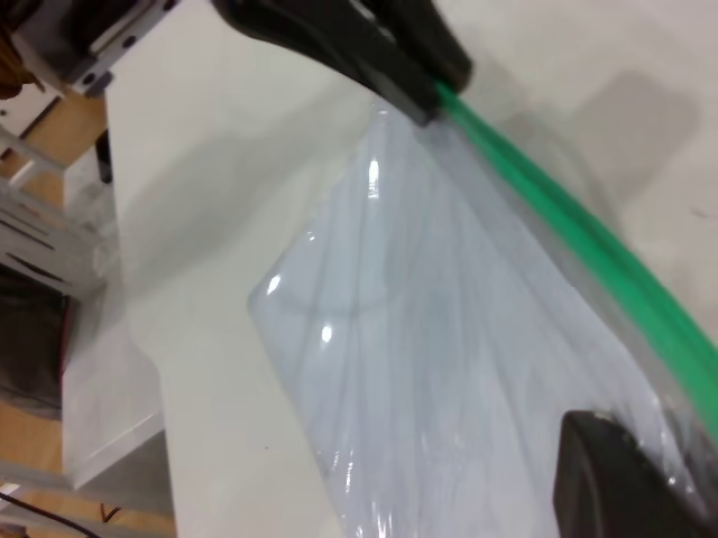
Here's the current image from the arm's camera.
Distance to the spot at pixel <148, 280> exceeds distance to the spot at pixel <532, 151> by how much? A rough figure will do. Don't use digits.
Fifteen centimetres.

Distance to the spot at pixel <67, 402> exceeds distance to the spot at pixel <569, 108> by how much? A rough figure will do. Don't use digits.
Eighty-five centimetres.

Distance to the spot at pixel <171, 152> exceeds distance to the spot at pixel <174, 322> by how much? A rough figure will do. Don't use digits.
Nine centimetres.

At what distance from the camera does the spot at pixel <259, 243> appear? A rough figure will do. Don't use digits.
Forty-three centimetres.

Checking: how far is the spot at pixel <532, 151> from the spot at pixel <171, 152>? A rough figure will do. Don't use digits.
Thirty-one centimetres.

